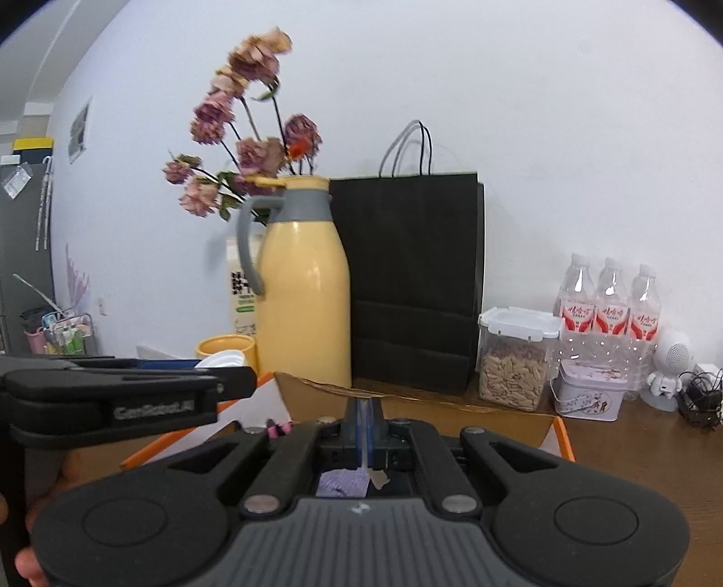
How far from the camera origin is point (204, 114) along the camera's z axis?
399 mm

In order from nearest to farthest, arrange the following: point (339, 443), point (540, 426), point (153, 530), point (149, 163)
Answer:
point (153, 530) → point (339, 443) → point (540, 426) → point (149, 163)

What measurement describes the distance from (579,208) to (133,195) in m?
1.333

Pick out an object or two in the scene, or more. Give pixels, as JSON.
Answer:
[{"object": "lid", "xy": [222, 361]}]

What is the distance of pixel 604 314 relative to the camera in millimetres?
424

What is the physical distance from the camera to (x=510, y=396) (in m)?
0.440

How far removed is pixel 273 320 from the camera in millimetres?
433

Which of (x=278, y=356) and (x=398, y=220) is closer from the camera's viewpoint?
(x=278, y=356)

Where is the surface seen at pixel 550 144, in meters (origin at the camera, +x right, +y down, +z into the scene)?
(0.312, -0.301, 0.434)

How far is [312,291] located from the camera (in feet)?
1.392

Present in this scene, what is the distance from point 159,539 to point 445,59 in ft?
2.290

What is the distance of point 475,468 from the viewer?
7.6cm

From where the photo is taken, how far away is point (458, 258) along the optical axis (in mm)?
449

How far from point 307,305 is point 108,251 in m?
1.271

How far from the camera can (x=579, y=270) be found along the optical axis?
1.466 ft

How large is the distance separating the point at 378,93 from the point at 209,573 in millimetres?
694

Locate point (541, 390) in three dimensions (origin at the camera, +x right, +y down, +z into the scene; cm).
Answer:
(25.0, 9.0, 41.6)
